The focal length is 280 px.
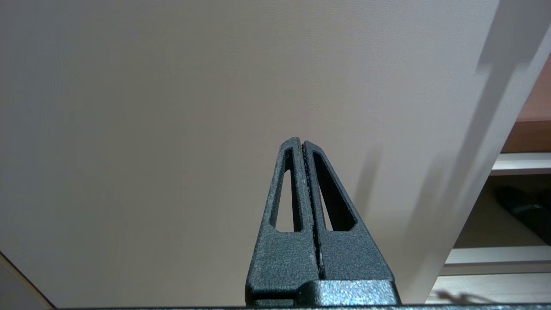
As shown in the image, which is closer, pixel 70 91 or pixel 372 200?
pixel 70 91

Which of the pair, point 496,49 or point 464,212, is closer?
point 496,49

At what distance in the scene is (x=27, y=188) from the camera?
18.42 inches

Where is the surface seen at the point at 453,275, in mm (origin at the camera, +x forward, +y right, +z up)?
(837, 536, -353)

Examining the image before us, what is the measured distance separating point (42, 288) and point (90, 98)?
1.713ft

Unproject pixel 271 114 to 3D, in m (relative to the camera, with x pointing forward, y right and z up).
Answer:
(0.410, -0.006, 0.064)

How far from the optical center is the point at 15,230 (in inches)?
20.49

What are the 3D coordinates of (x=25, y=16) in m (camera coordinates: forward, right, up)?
(0.327, -0.295, 0.168)

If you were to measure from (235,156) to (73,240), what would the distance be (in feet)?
1.25

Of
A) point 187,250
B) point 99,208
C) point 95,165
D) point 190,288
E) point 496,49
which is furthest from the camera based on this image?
point 190,288

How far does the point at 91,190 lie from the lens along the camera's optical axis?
1.558ft

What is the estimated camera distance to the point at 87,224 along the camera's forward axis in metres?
0.52

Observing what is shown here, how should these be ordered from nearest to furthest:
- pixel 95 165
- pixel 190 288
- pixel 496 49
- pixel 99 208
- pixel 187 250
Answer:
pixel 496 49 → pixel 95 165 → pixel 99 208 → pixel 187 250 → pixel 190 288

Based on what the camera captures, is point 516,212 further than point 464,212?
Yes

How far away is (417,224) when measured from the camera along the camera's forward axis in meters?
0.56

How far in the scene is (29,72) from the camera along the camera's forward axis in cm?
36.2

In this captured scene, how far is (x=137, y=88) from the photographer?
0.38 meters

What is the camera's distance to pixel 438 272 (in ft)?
2.18

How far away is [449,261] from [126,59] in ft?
3.13

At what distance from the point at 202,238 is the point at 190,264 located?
0.09 m

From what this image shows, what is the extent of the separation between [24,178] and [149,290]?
355 mm

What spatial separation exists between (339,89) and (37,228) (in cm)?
59.7

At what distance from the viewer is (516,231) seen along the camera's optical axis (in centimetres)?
88.6
